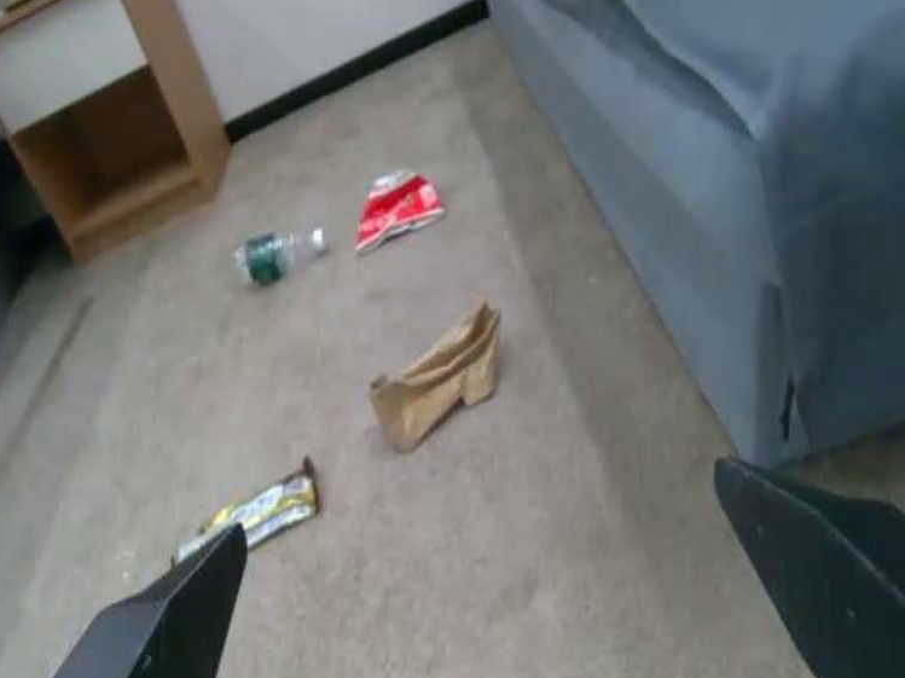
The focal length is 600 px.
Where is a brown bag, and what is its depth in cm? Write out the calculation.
Location: (454, 374)
Edges: (380, 424), (496, 341)
Size in the image = √((496 - 380)² + (424 - 341)²) = 143 px
Real size ≈ 16.3 cm
Distance = focal length · real size / size in the image = 600 · 16.3 / 143 = 68.4 cm
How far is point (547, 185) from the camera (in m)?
1.005
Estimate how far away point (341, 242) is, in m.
1.127
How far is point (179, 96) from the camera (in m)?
1.472
